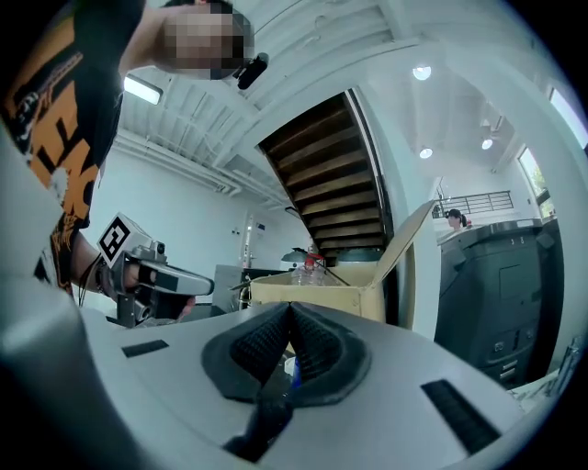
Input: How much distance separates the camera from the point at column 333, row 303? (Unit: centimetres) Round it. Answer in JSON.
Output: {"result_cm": 35}
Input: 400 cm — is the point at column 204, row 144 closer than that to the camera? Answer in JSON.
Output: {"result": true}
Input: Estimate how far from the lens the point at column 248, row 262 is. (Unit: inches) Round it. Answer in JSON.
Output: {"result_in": 118}
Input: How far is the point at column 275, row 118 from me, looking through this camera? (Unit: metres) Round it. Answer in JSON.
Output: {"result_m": 1.24}
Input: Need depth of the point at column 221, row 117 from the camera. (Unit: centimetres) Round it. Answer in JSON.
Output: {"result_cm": 136}
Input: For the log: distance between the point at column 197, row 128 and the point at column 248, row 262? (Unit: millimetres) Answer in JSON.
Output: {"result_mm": 2660}
